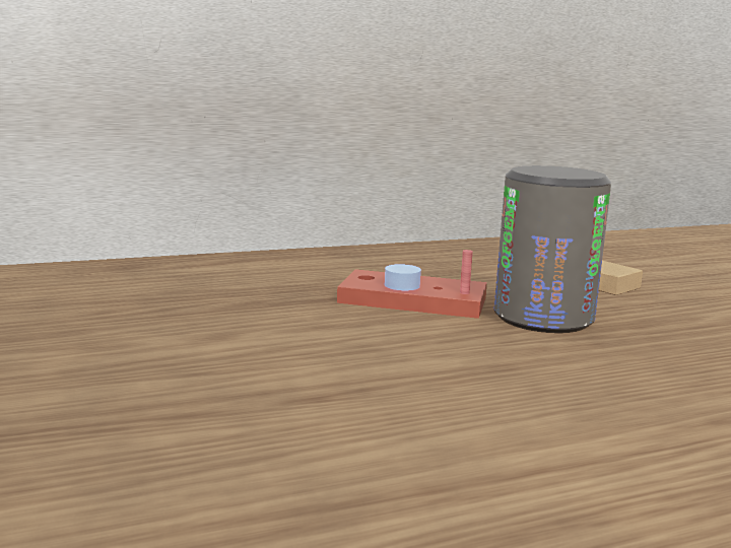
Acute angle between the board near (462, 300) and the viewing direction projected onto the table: 77°
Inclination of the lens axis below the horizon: 15°
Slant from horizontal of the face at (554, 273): 90°
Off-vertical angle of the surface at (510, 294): 0°
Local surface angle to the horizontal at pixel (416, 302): 90°
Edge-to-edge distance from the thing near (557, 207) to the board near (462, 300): 1 centimeter
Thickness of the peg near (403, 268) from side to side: 3 centimeters
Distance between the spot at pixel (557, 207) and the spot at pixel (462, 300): 10 centimeters
